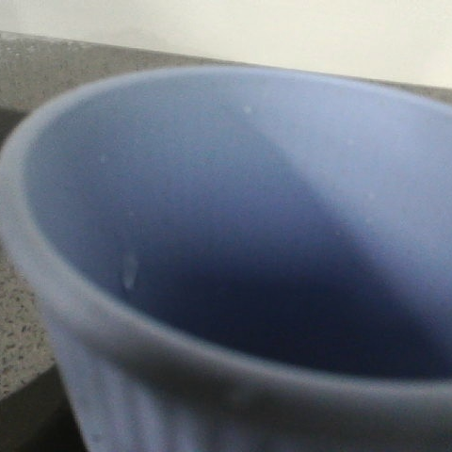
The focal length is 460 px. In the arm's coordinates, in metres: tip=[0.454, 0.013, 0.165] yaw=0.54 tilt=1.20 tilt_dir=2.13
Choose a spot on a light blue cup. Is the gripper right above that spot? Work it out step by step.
Light blue cup: at (274, 261)
Spot straight below the gripper: (288, 360)
Error right in the picture ≈ -0.002 m
Error up in the picture ≈ 0.010 m
Picture right, in the arm's axes = (cos(yaw), sin(yaw)) = (cos(0.54), sin(0.54)) = (0.858, 0.514)
Picture up, in the arm's axes = (-sin(yaw), cos(yaw)) = (-0.514, 0.858)
Move = error right * picture right + error up * picture up = -0.002 * (0.858, 0.514) + 0.010 * (-0.514, 0.858) = (-0.007, 0.008) m
Target = tip + move = (0.454, 0.013) + (-0.007, 0.008) = (0.447, 0.021) m
Distance to move = sqrt((-0.007)^2 + 0.008^2) = 0.011 m
Lined up (within 0.02 m)? 0.011 < 0.02, so yes
